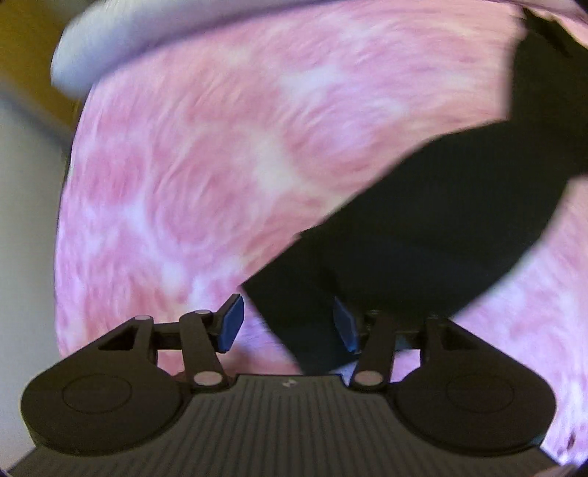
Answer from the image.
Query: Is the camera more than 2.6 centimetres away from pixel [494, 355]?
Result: yes
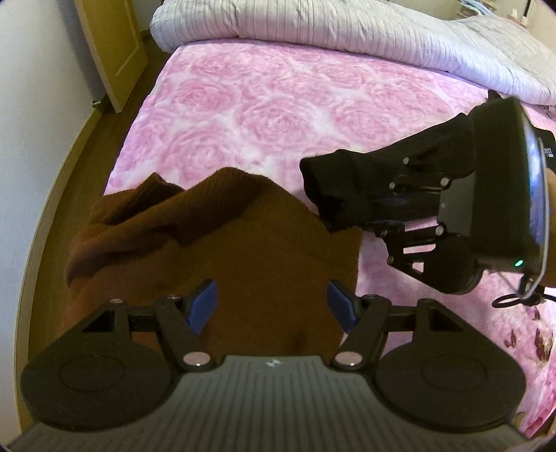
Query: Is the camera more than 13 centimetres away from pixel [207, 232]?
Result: yes
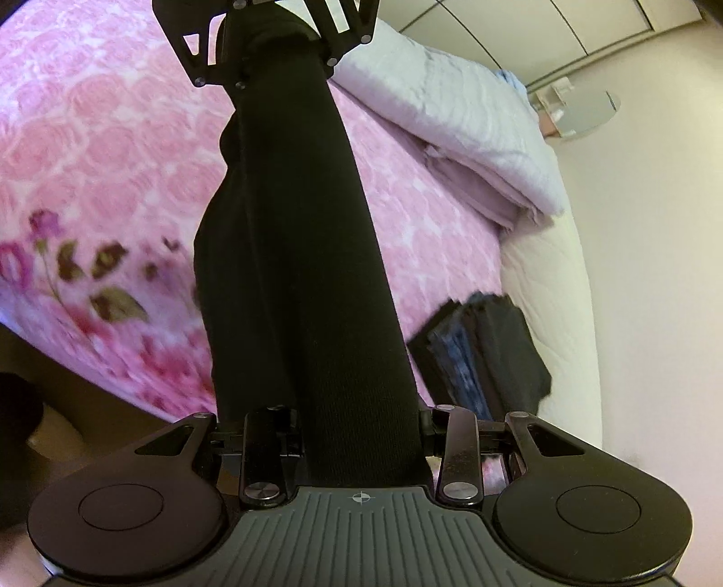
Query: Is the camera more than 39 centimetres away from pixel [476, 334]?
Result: yes
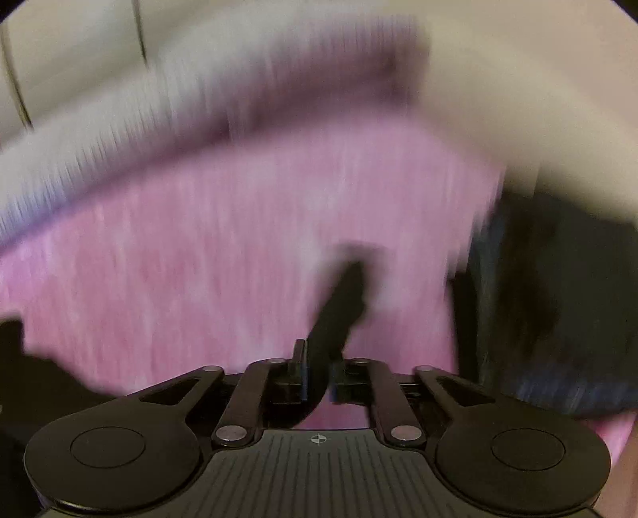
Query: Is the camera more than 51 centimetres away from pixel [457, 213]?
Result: no
